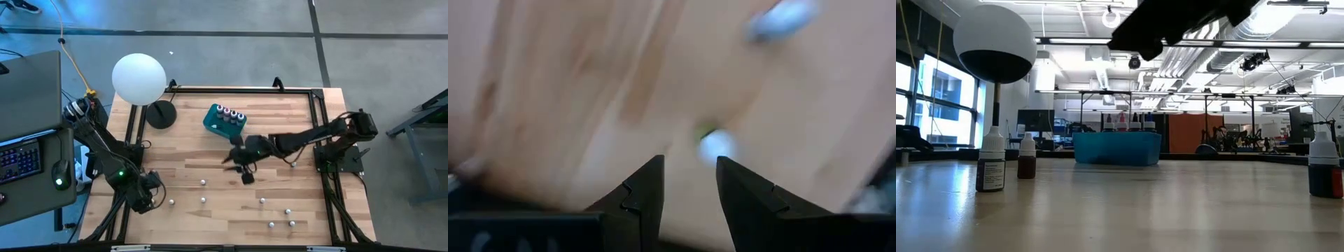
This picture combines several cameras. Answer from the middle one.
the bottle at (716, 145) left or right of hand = right
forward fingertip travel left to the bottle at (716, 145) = 7.4 cm
